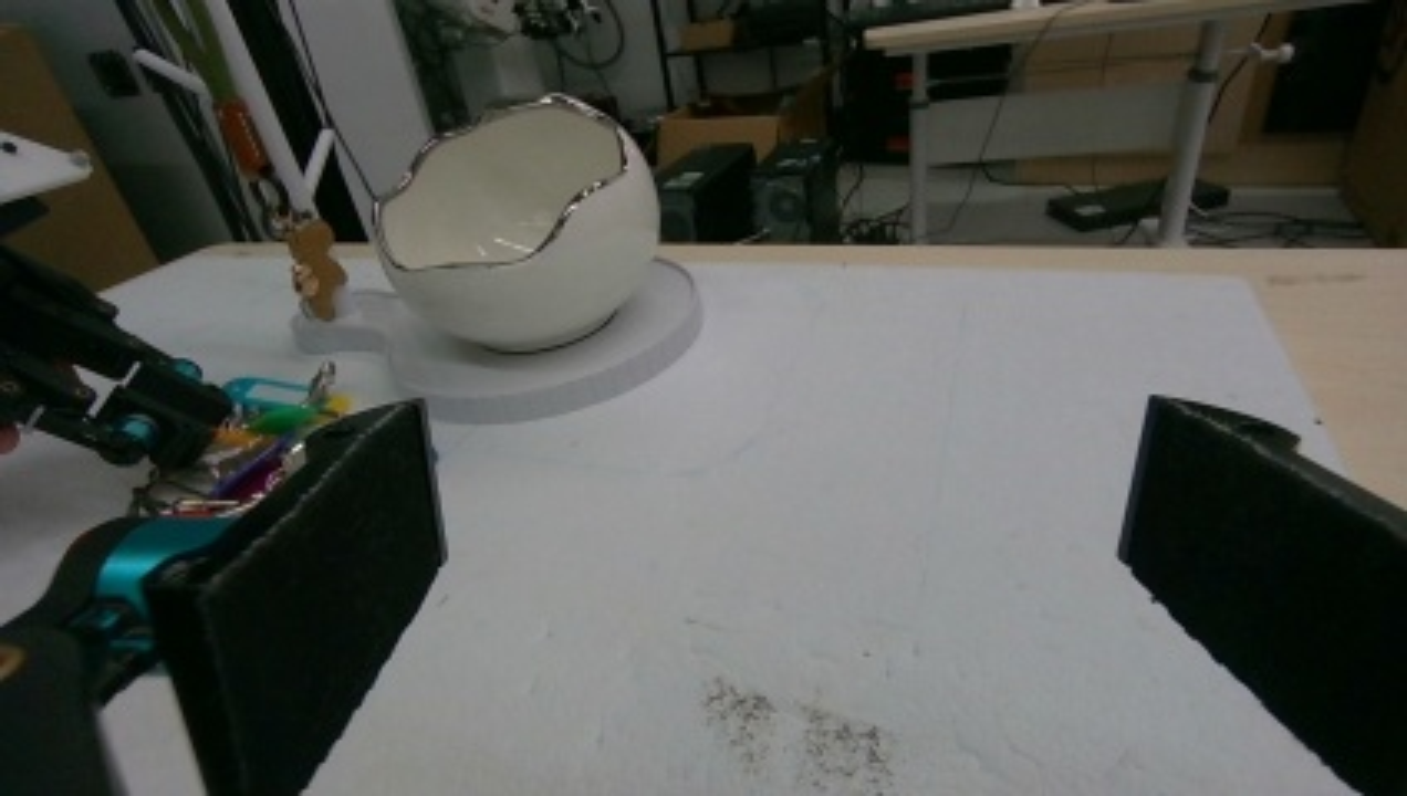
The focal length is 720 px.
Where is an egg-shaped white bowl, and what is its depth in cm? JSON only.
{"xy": [516, 217], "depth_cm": 39.1}
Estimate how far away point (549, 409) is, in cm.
32.3
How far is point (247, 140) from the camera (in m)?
0.361
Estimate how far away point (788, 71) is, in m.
2.988
